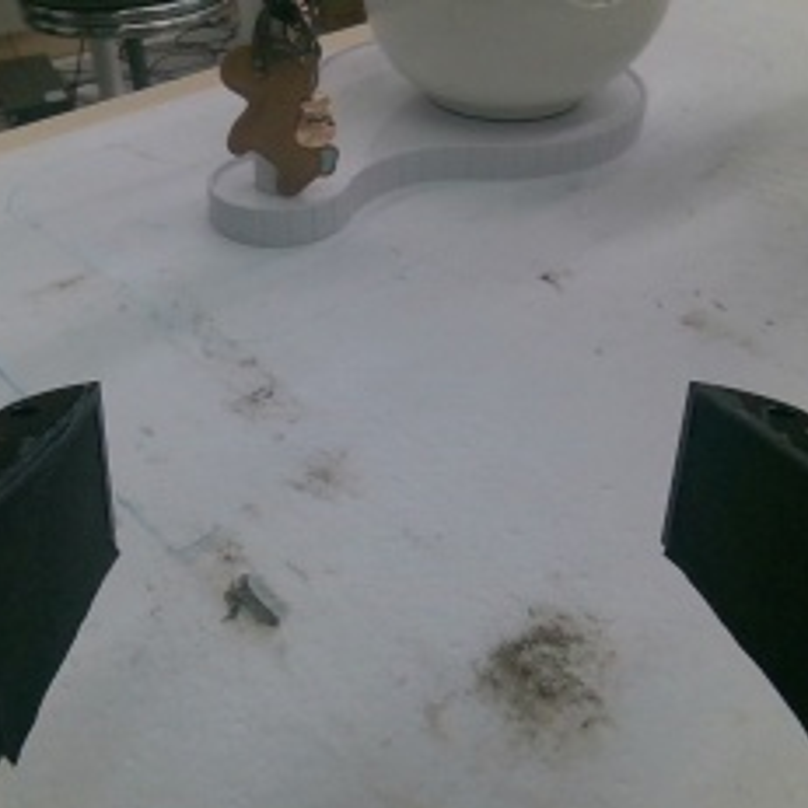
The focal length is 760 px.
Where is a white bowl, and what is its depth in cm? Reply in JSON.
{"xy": [505, 61], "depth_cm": 30.8}
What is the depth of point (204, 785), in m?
0.142
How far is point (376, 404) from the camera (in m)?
0.225
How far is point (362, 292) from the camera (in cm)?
26.9
